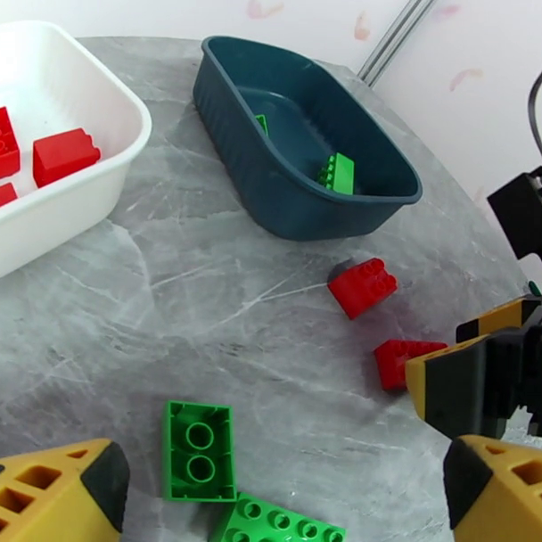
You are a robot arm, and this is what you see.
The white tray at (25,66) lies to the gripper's left.
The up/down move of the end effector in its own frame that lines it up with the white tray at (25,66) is 15 centimeters up.
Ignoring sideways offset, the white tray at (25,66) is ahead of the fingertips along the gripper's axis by 24 centimeters.
